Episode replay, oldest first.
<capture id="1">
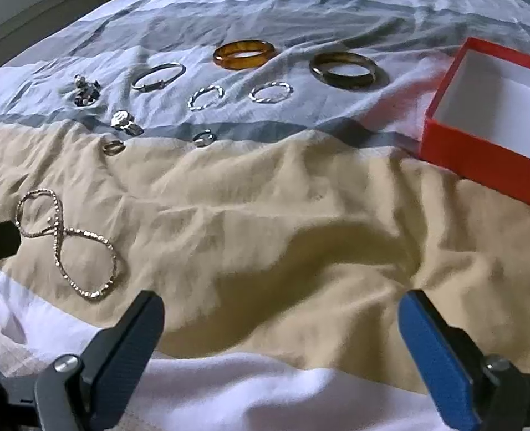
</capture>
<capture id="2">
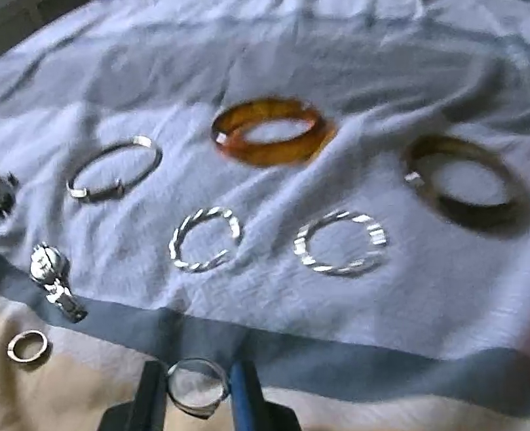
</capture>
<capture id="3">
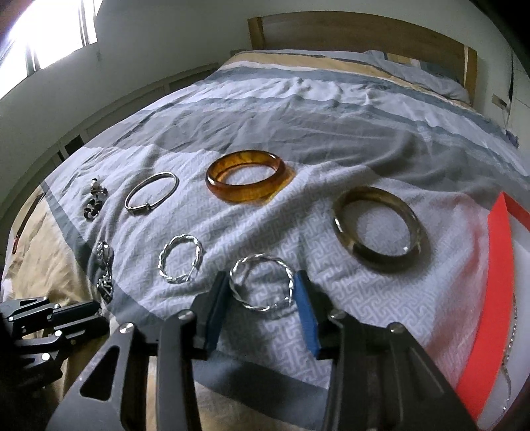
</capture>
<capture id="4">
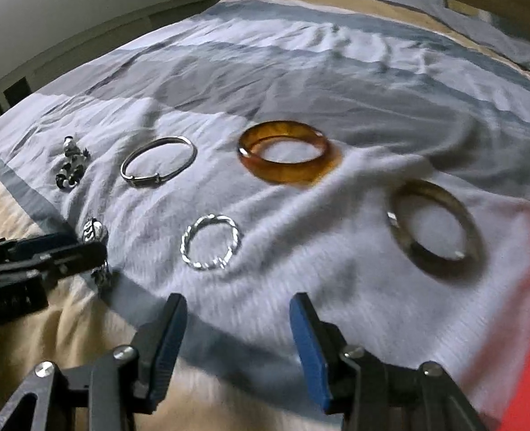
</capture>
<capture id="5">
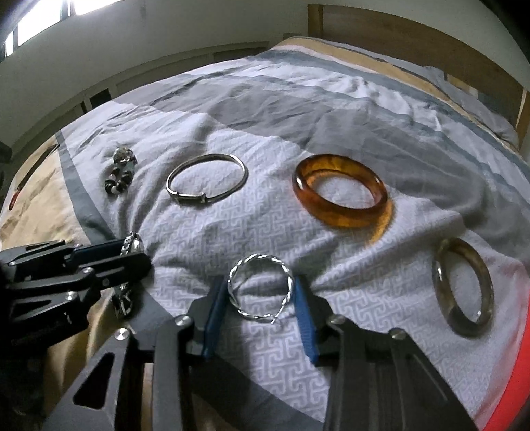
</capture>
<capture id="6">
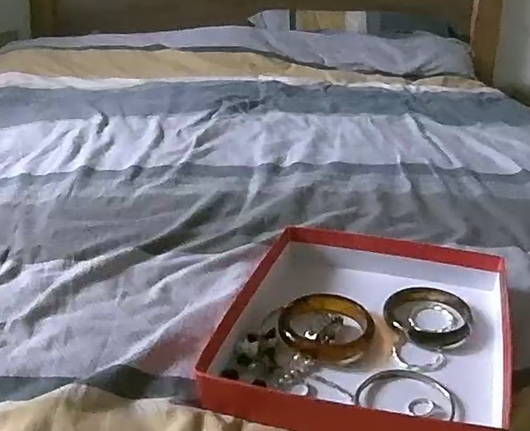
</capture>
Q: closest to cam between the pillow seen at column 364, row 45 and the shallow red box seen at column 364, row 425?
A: the shallow red box
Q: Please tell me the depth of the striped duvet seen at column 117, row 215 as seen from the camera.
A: about 23.4 in
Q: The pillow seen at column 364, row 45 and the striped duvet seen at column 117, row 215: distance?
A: about 48.9 in
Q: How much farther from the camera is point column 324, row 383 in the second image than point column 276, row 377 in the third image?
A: 2.3 in
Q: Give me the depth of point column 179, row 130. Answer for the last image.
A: about 36.9 in
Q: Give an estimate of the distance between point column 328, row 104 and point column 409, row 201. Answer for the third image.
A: about 10.8 in
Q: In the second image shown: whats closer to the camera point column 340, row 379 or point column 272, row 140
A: point column 340, row 379
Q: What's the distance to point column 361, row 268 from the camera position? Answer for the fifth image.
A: about 4.1 in
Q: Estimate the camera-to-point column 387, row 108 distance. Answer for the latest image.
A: about 43.6 in
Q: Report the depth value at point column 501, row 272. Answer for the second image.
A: about 6.5 in
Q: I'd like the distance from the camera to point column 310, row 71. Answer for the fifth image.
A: about 21.2 in
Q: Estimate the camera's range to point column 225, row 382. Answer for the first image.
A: about 5.6 in
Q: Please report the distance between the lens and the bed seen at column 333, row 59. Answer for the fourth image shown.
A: about 14.9 in
